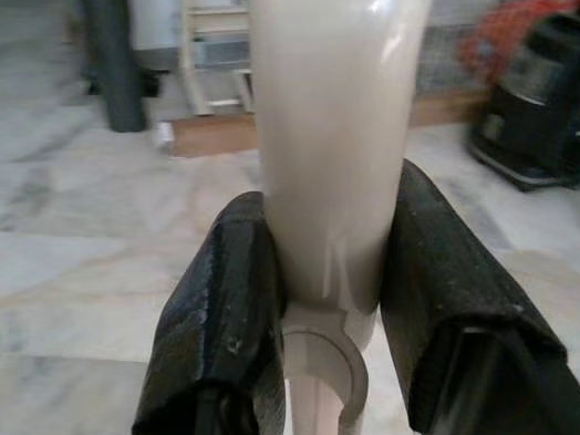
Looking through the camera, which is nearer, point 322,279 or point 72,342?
point 322,279

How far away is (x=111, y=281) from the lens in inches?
37.80

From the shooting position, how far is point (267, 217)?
2.90 inches

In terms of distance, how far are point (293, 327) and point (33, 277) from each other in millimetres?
1043

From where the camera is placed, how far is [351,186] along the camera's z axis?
6.5cm

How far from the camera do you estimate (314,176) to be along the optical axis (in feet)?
0.21

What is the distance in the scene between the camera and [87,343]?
33.98 inches

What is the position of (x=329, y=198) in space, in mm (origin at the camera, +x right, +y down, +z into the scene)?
(6, -3, 66)

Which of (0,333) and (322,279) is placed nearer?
(322,279)

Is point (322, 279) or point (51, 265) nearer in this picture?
point (322, 279)

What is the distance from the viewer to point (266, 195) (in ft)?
0.24

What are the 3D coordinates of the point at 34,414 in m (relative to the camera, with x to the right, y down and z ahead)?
(-0.453, 0.350, 0.788)

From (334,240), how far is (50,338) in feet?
3.13

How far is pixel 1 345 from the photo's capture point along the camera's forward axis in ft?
2.78

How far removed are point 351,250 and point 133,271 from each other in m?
0.99

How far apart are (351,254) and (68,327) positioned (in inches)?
37.42

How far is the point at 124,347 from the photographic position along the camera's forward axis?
865 millimetres
